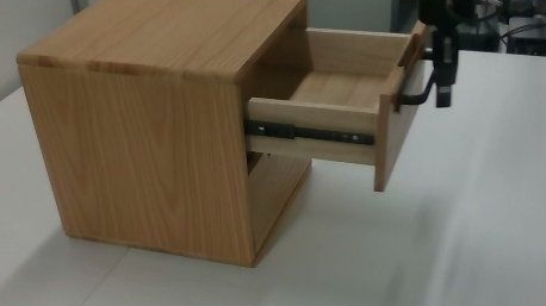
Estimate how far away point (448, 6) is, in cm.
94.0
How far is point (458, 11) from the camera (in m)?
0.944
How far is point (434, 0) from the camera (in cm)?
94.3
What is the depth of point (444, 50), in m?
0.965
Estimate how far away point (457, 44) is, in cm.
98.5
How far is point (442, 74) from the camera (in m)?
0.982
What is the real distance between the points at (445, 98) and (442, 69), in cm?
7.4
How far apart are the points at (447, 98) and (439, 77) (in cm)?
5.4
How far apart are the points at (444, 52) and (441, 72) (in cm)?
2.6
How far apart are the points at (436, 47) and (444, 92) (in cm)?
7.0
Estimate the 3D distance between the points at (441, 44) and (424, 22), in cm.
3.8
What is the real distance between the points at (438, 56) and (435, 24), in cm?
5.1
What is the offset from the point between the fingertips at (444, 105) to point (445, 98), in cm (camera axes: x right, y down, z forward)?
-0.3, -0.7, -2.0
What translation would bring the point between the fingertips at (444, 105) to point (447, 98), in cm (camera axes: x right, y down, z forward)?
0.0, -0.6, -2.1
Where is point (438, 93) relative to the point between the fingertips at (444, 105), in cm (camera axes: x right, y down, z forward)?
-1.2, -1.4, -1.5
